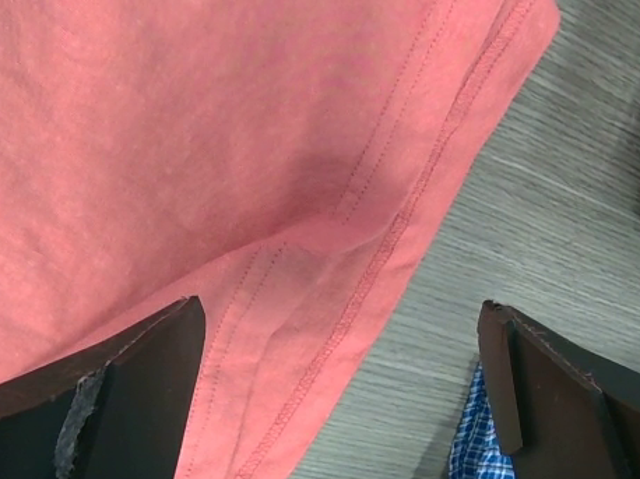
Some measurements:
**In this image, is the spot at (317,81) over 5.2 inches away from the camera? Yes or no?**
Yes.

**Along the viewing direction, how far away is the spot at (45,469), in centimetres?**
It's 7.6 centimetres away.

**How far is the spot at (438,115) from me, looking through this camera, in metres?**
That's 0.193 metres.

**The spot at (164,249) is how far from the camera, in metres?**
The depth is 0.186 metres.

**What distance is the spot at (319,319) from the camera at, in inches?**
8.0 inches or so.

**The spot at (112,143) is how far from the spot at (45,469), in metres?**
Around 0.120 metres, point to point.

